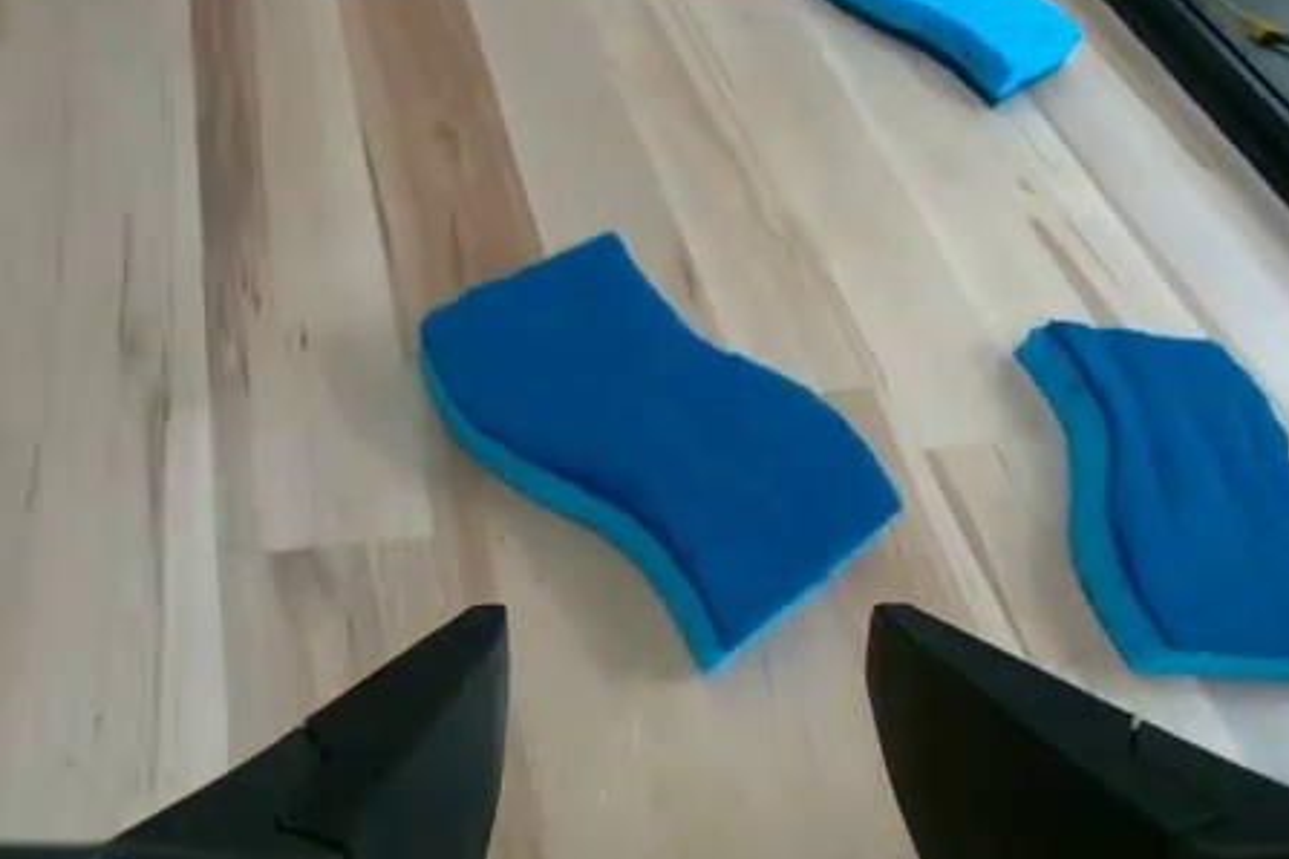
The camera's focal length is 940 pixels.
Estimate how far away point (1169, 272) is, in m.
0.328
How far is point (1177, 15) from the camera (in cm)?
41.7
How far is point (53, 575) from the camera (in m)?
0.177
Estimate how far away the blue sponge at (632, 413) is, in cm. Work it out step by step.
True size: about 10.5 cm
Edges: (491, 283), (817, 584)
Size in the image = sqrt((817 - 491)^2 + (584 - 283)^2) = 444 px
Distance from the camera = focal length * true size / size in the image = 940 * 10.5 / 444 = 22.2 cm
